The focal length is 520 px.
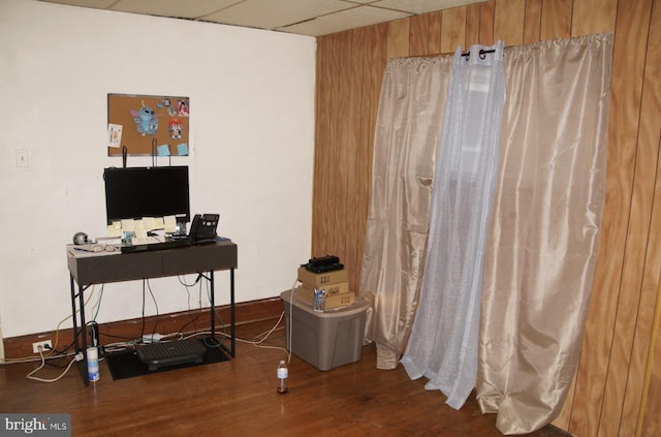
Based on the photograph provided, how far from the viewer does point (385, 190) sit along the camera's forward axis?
369 centimetres

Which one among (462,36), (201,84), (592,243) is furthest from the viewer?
(201,84)

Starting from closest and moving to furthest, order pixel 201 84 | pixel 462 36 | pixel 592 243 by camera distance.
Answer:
1. pixel 592 243
2. pixel 462 36
3. pixel 201 84

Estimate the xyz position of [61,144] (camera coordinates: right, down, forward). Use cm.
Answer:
(-181, -50, 354)

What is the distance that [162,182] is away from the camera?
12.0ft

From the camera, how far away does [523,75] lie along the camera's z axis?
111 inches

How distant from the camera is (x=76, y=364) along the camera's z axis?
351cm

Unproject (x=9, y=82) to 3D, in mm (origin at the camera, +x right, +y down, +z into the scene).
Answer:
(-2031, -864, 3324)

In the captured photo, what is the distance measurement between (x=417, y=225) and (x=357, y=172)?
810mm

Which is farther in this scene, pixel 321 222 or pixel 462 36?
pixel 321 222

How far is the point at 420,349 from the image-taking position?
3518 mm

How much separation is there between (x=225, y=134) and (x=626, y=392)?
3154 millimetres

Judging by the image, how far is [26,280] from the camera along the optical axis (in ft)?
11.6

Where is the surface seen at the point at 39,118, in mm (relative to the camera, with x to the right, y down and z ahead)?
(-1908, -657, 3443)

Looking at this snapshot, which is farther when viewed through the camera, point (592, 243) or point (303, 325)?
point (303, 325)

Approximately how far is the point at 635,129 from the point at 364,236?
207cm

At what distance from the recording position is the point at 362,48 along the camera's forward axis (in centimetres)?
395

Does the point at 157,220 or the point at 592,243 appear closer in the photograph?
the point at 592,243

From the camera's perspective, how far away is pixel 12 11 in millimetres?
3281

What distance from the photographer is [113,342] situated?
12.6 feet

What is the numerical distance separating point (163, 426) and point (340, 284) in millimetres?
1416

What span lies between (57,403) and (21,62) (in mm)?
2118

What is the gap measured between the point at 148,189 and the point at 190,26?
127cm
